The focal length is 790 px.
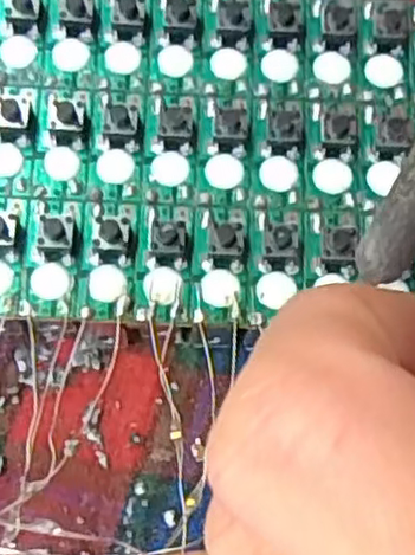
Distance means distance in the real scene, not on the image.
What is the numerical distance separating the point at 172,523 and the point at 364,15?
10.1 centimetres

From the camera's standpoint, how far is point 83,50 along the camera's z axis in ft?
0.502

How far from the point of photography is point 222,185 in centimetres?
14.3

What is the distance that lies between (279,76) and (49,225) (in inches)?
2.02

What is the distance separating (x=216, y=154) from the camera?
0.146 metres

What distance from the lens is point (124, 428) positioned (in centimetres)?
13.9

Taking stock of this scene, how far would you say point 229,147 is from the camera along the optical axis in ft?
0.478

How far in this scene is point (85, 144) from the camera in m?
0.146

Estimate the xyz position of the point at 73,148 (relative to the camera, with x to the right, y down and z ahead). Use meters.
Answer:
(-0.024, -0.022, 0.145)

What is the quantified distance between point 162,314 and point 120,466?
0.092ft

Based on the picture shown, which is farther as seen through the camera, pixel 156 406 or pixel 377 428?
pixel 156 406

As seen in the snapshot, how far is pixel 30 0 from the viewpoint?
0.495 ft

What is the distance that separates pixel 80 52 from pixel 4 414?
0.221 ft

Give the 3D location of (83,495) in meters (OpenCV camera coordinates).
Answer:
(-0.022, 0.038, 0.134)

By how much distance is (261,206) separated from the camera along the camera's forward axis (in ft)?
0.465

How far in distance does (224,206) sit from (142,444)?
0.044m

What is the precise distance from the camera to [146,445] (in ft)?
0.452

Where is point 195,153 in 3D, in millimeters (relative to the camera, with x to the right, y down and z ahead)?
(-2, -21, 146)
